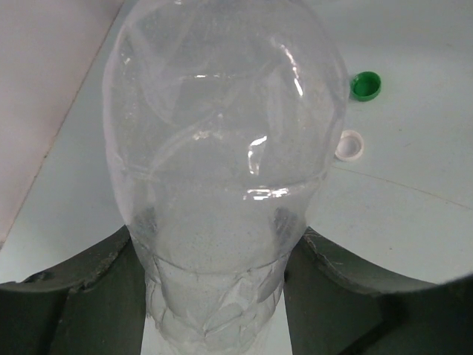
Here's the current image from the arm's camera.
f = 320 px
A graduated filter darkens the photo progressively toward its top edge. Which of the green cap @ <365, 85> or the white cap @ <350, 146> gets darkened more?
the green cap
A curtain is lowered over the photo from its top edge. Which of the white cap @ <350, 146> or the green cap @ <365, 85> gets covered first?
the green cap
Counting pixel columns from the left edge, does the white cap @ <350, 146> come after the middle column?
yes
